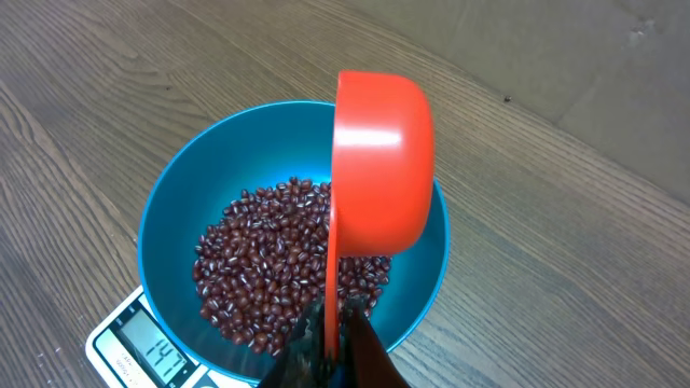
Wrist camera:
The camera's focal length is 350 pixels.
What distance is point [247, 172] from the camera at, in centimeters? 26 centimeters or so.
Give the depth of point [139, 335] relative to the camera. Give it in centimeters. I'd say 24 centimeters.
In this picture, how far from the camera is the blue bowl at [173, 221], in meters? Approximately 0.21 meters.
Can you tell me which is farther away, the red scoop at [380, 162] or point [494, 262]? Point [494, 262].
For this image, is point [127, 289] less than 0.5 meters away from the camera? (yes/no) yes
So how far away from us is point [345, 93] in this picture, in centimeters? Close to 10 centimeters.
